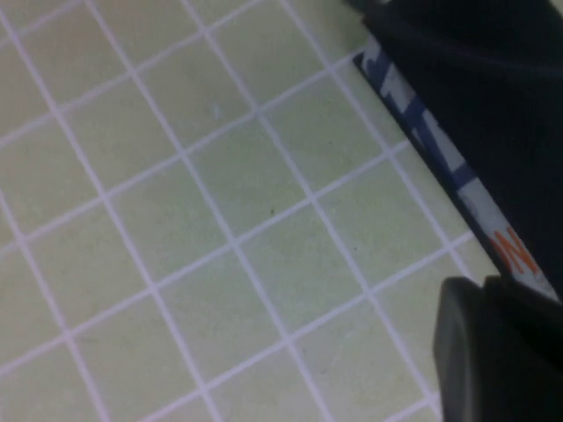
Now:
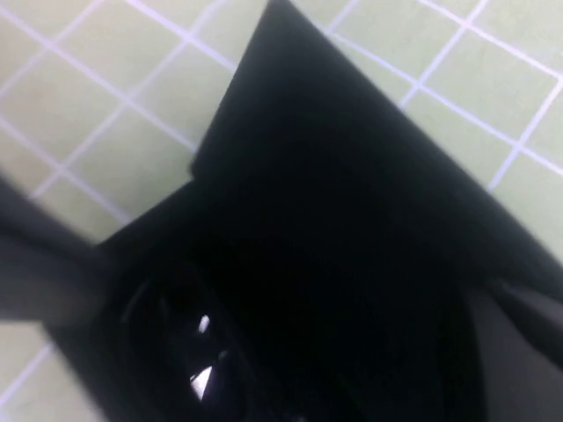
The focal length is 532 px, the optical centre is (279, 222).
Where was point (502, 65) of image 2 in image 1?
out of view
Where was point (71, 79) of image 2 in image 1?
out of view
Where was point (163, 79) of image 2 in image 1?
out of view
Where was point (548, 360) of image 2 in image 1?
on the gripper
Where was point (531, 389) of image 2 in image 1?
on the gripper
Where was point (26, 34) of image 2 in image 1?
out of view
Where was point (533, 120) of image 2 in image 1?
out of view
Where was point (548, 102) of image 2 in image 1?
out of view
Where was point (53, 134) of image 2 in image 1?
out of view
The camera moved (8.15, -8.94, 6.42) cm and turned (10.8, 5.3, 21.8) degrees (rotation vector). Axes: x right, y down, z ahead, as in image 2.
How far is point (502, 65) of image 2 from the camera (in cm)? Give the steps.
In image 1: out of view, so can't triangulate
Estimated depth ≈ 23.2 cm
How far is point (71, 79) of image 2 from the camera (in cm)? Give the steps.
In image 1: out of view, so can't triangulate
Estimated depth ≈ 25.0 cm
